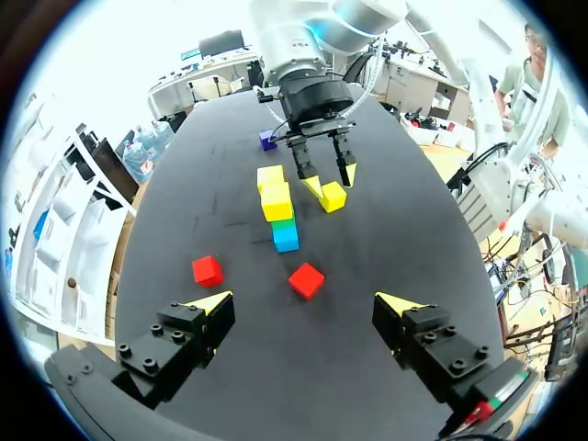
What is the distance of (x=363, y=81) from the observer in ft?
6.566

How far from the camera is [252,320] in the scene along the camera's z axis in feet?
0.708

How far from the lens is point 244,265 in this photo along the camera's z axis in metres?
0.255

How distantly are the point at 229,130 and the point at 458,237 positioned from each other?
1.917 ft

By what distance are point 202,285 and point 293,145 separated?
0.749 feet

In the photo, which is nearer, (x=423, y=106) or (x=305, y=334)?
(x=305, y=334)

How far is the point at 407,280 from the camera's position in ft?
0.767

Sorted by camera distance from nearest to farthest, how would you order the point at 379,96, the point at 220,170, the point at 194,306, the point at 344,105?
the point at 194,306, the point at 344,105, the point at 220,170, the point at 379,96

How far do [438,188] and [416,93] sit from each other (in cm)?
182.2

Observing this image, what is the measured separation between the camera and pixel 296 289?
220 millimetres

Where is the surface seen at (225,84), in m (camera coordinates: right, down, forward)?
(-0.818, -1.478, 1.534)

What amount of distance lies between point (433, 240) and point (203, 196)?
16.21 inches

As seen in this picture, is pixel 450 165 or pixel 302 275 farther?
pixel 450 165

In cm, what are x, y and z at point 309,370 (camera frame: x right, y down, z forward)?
(0.7, 17.2, 18.1)

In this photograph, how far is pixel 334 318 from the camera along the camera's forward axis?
8.47 inches

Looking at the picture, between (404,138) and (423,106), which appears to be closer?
(404,138)

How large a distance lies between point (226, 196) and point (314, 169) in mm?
166

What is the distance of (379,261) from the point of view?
25.2cm

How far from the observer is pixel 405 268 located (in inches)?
9.58

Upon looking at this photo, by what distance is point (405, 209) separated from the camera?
0.972ft

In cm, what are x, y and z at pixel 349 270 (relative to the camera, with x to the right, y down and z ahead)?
(6.2, 6.1, 24.8)

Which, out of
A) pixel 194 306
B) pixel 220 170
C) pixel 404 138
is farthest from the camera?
pixel 404 138

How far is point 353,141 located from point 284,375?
44.6cm
